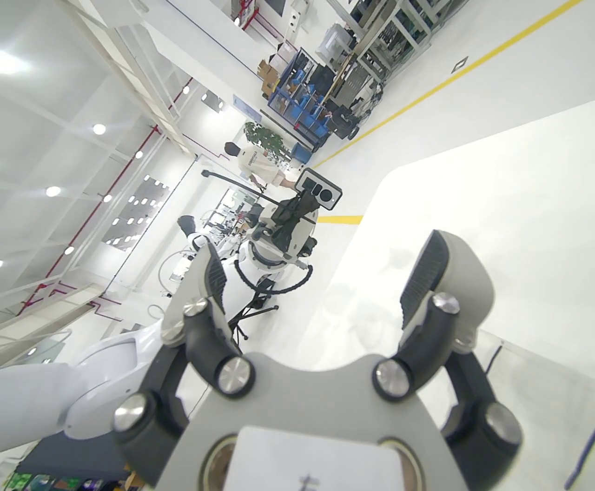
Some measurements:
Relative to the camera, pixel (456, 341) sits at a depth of 2.7 in.
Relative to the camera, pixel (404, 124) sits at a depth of 88.9 in.
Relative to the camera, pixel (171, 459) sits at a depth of 1.8 in.
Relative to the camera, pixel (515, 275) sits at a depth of 9.6 in.
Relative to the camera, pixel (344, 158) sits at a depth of 132.9 in.
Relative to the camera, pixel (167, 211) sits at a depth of 231.1 in.
